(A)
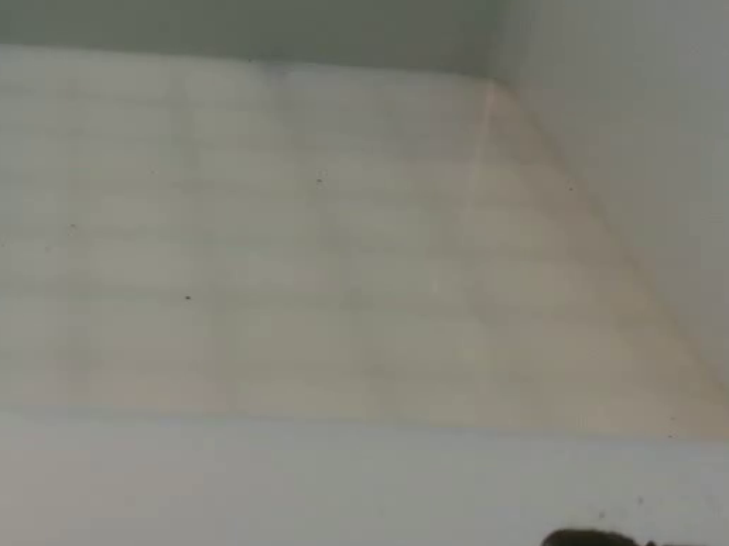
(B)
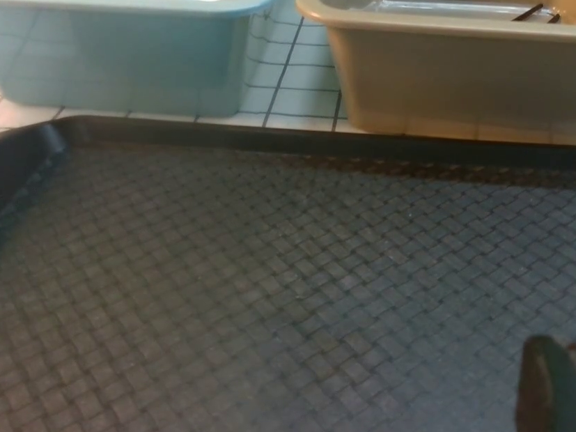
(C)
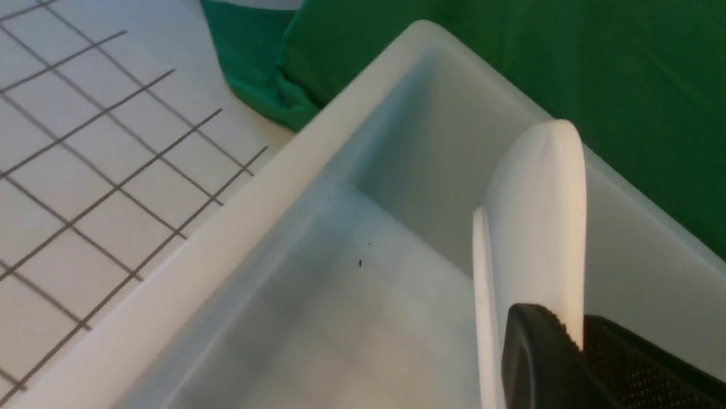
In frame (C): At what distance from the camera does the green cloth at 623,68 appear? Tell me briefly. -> Looks like 0.336 m.
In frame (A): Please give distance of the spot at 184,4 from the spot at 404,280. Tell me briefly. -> Just about 0.200 m.
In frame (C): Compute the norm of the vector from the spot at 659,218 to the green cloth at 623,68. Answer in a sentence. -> I'd say 0.105 m.
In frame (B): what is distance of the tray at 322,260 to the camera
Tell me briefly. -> Estimated at 0.330 m.
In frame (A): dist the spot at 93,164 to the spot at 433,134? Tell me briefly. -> Just about 0.152 m.
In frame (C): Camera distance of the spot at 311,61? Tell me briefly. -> Roughly 0.391 m from the viewpoint.
